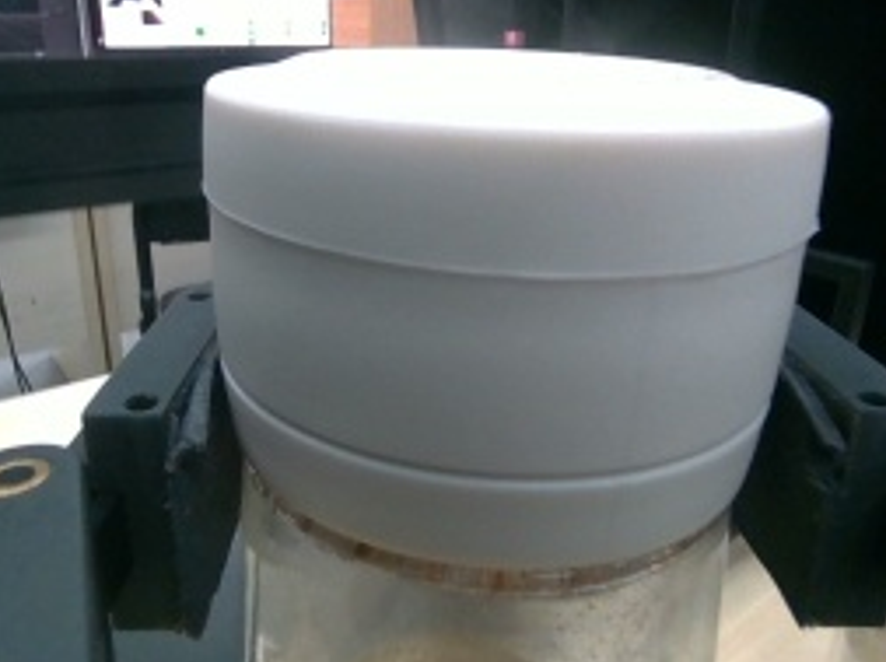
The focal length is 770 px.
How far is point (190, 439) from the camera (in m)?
0.074
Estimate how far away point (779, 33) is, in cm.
128.2
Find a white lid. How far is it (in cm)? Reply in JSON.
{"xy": [509, 180], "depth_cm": 5.6}
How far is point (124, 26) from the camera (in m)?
1.782
